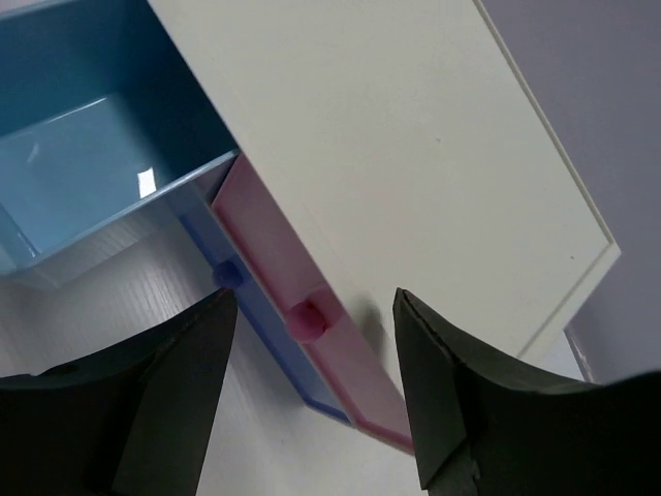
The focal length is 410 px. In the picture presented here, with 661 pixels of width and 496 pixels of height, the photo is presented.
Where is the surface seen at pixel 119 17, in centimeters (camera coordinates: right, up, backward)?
(-8.2, 9.2, -15.5)

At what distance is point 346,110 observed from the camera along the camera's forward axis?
0.559ft

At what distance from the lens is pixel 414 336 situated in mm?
116

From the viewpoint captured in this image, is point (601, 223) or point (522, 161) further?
point (601, 223)

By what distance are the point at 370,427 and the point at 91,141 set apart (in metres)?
0.197

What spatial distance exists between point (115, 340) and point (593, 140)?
1.433 feet

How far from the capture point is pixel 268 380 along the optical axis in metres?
0.294

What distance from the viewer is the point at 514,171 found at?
0.210 meters

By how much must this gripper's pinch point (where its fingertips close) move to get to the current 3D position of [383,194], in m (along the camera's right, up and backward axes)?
(0.029, 0.042, -0.022)

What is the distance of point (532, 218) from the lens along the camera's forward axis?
0.687ft

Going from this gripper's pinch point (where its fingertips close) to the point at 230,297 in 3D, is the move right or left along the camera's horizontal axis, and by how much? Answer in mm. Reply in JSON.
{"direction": "left", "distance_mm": 29}

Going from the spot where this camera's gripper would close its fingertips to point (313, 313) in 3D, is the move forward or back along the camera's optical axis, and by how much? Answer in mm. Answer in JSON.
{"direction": "forward", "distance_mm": 32}

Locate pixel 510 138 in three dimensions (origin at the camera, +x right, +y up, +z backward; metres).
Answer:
(0.095, 0.061, -0.213)

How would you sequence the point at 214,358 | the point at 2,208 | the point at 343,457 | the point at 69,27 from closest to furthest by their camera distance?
1. the point at 214,358
2. the point at 69,27
3. the point at 2,208
4. the point at 343,457

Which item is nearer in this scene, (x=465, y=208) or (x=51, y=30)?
(x=51, y=30)

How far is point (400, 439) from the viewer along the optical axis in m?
0.185

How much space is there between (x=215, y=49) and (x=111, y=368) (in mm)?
122

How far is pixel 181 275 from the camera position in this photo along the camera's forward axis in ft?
0.923

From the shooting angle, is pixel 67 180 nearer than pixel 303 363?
Yes

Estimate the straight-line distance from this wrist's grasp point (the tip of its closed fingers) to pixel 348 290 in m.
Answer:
0.015

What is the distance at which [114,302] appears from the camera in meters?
0.260

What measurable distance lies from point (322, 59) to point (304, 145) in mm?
42

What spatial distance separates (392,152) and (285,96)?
5.2 cm

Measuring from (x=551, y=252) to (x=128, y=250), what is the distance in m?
0.258

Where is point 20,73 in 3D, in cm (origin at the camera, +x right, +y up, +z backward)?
(-11.7, 6.8, -15.1)

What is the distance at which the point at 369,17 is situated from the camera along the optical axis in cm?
18.6

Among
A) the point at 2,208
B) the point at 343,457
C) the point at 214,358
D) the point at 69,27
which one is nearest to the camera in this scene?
the point at 214,358
